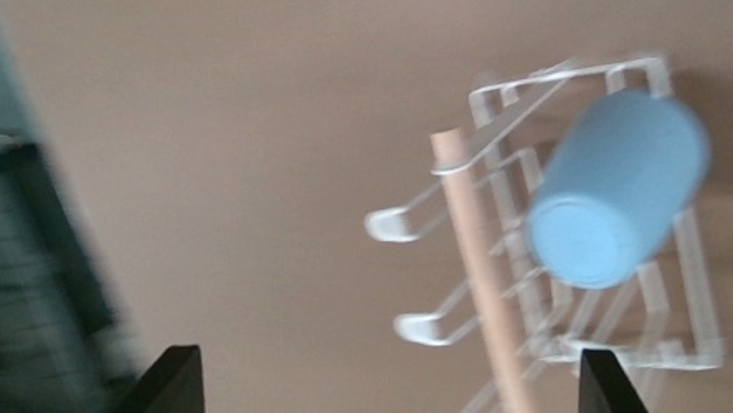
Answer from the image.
> Is the closest approach of the TCP's axis to the light-blue cup within 40 millimeters? Write 1 for yes and 0 for no.
0
> If the gripper moves 200 millimeters in the direction it points, is it still short of the light-blue cup, or not? Write 1 for yes and 0 for no.
0
